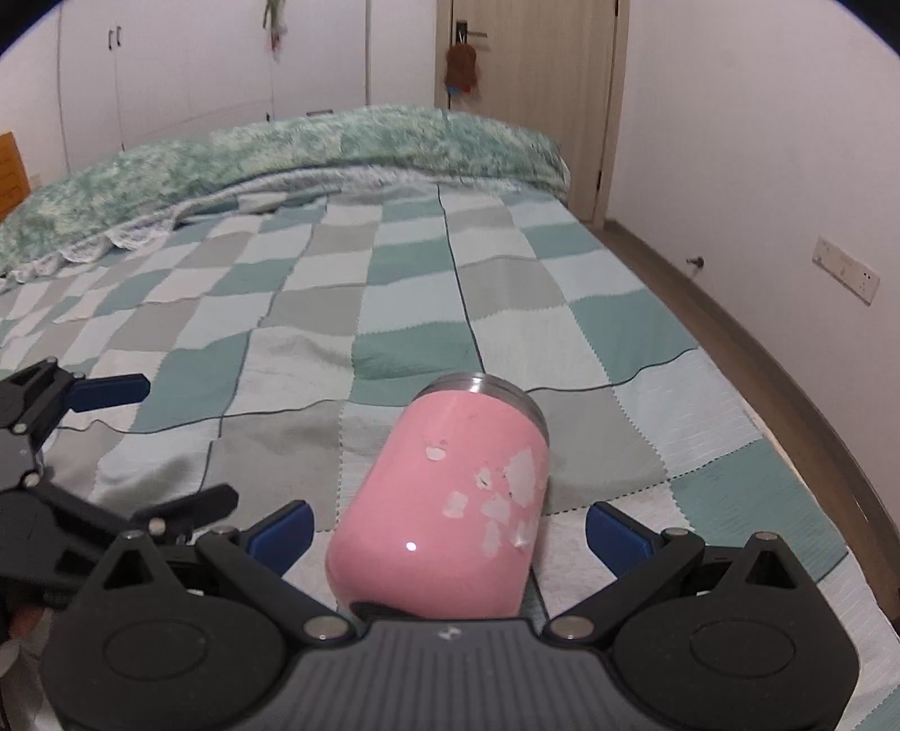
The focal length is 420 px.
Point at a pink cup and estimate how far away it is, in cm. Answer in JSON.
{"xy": [450, 501], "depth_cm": 14.8}
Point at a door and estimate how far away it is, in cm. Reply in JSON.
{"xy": [523, 57], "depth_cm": 141.1}
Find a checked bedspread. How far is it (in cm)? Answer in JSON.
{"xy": [394, 281], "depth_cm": 43.8}
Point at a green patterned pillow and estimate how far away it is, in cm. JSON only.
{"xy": [282, 152], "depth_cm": 66.8}
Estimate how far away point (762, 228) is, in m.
1.043
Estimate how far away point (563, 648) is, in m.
0.052
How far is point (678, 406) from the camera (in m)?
0.273
